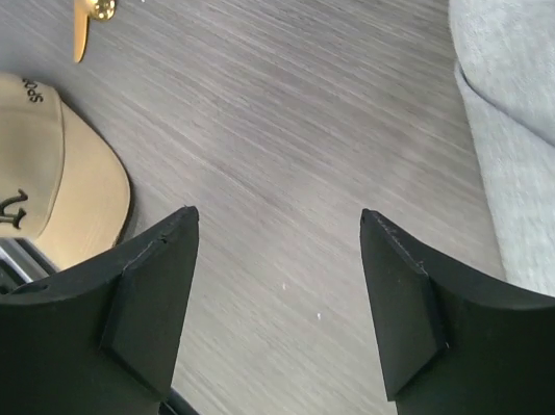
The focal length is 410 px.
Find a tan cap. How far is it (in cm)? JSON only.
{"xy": [34, 175], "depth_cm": 37.1}
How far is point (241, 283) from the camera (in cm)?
33.8
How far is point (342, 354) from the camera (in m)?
0.304
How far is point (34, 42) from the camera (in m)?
0.417
